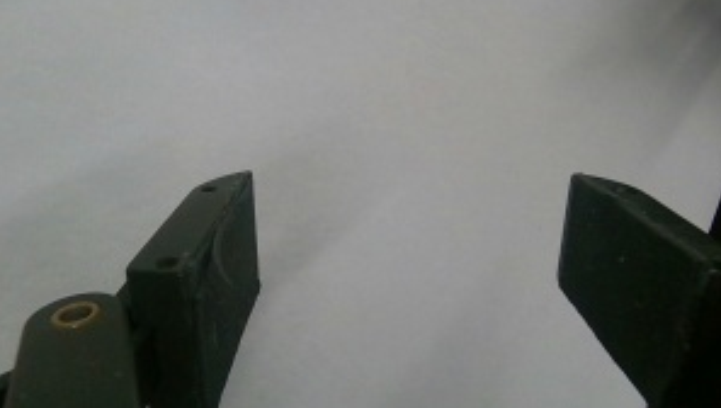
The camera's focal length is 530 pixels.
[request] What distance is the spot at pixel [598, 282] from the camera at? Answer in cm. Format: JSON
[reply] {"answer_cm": 9.4}
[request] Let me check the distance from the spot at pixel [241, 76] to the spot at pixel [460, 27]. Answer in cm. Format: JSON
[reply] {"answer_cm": 10.0}
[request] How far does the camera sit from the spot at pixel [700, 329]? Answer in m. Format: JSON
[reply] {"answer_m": 0.072}
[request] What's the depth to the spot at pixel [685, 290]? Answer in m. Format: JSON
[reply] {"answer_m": 0.072}
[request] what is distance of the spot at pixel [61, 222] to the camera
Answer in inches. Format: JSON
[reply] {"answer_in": 4.9}
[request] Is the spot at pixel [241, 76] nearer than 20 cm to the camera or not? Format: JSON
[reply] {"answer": true}
